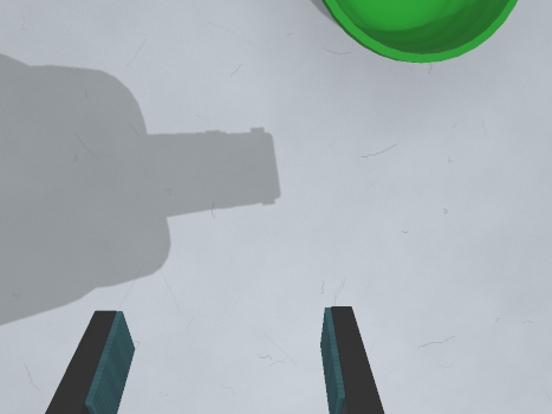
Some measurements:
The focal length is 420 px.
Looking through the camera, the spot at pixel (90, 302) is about 16.9 cm away.
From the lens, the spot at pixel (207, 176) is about 17.1 cm away.
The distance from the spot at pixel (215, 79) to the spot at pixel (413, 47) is 7.9 cm.
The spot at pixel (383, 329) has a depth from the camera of 19.0 cm.
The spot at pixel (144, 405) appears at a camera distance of 17.6 cm.
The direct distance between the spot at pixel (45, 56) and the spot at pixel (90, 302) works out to 9.6 cm.
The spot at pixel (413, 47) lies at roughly 16.3 cm from the camera.
